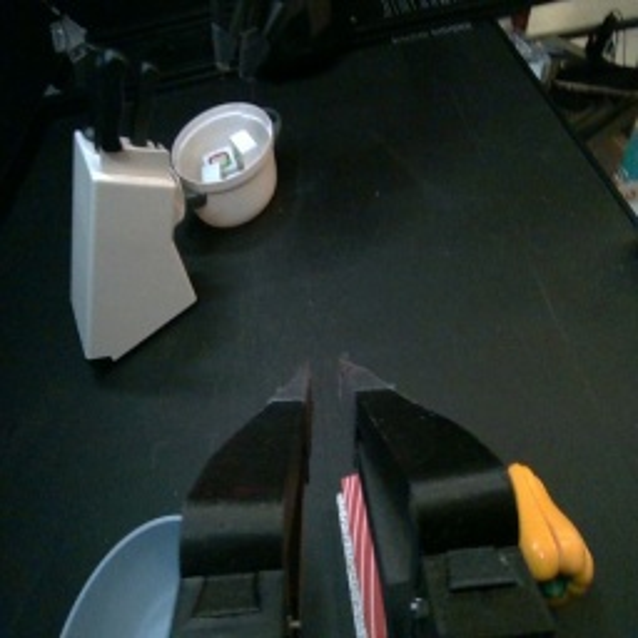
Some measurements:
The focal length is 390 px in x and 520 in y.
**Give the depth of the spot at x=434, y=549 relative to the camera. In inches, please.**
~2.8 inches.

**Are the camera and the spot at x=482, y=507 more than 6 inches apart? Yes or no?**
No.

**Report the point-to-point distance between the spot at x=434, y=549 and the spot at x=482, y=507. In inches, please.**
~0.4 inches.

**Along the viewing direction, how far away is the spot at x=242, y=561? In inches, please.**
~2.7 inches.

